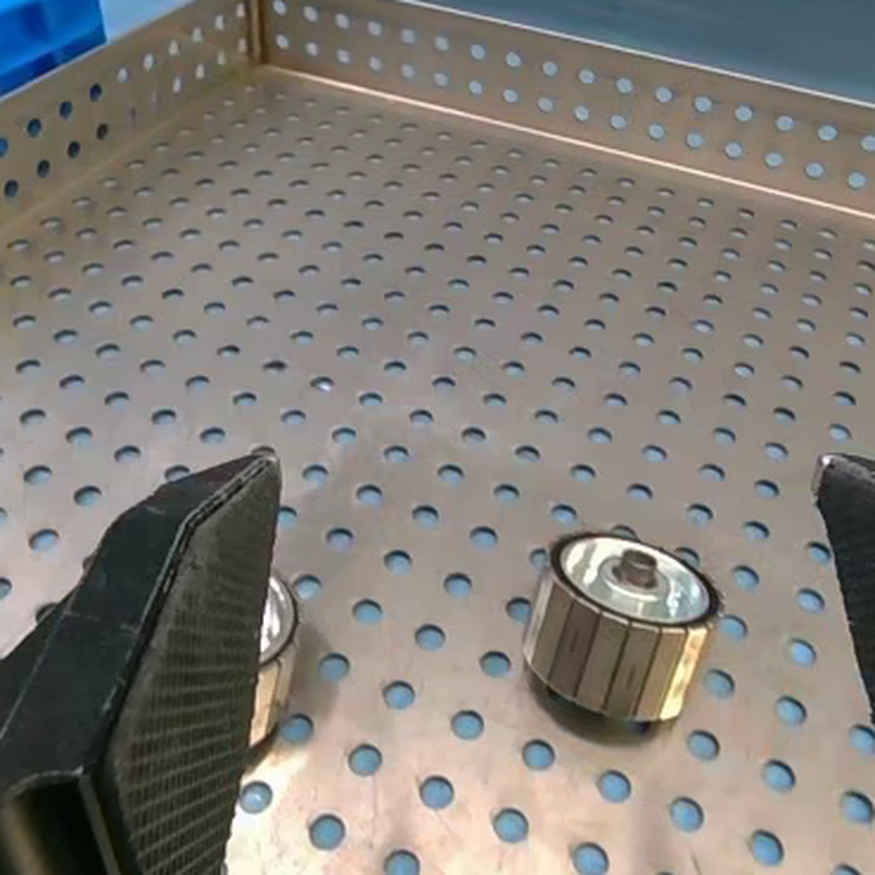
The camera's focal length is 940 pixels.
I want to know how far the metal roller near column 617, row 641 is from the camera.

18.1 centimetres.

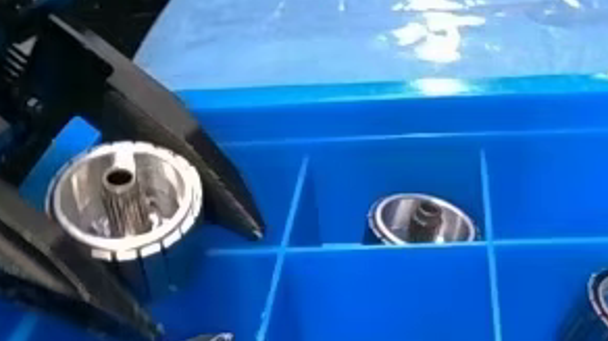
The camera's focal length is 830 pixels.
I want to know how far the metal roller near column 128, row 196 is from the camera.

18.9 centimetres.

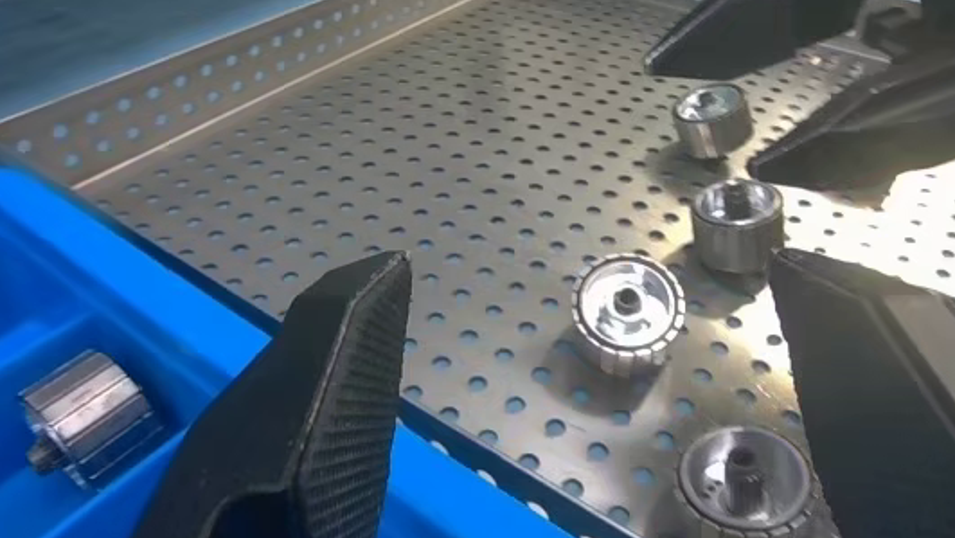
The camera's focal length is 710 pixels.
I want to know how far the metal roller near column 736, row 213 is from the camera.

27.8 centimetres.

